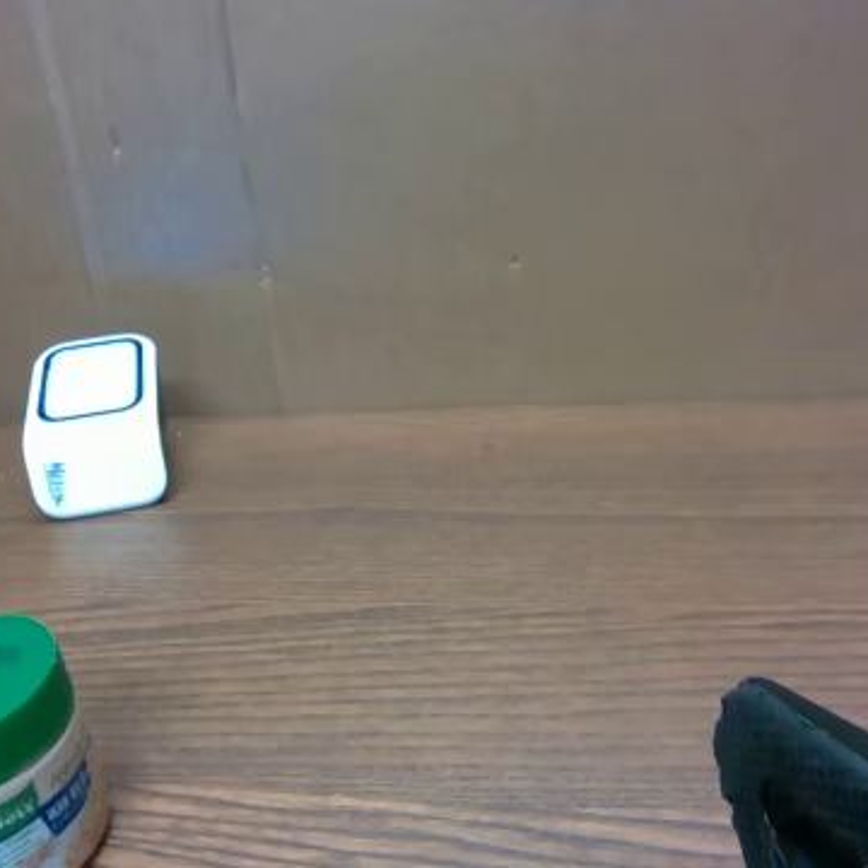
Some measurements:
In the wrist view, how should the gripper be shifted to sit in line with the jar (mm)? Reply in plain English.
The end effector points straight at the jar after shifting 110 millimeters left and 153 millimeters down.
What is the depth gap between the gripper fingertips and the jar, along the approach direction only (mm)? Reply in plain English.
Only counting the approach direction, the jar is forward of the fingertip plane by 109 millimeters.
